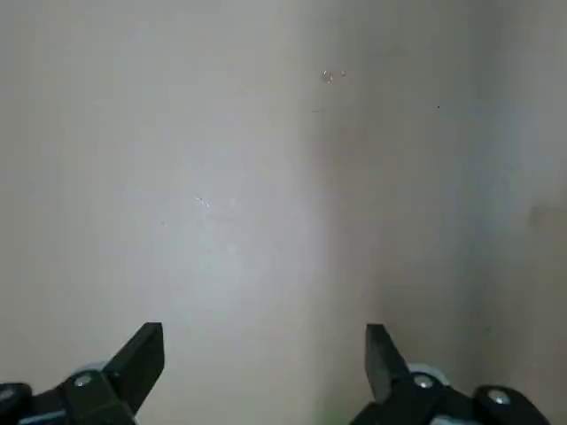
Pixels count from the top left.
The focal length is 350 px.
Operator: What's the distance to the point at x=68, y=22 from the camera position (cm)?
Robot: 49.5 cm
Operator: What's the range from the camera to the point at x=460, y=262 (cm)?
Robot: 57.2 cm
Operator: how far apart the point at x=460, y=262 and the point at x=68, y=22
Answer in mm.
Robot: 710 mm
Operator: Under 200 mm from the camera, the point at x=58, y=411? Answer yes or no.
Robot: yes
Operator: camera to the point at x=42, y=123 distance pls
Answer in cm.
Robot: 52.3 cm
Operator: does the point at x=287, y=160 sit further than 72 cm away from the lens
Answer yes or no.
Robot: no
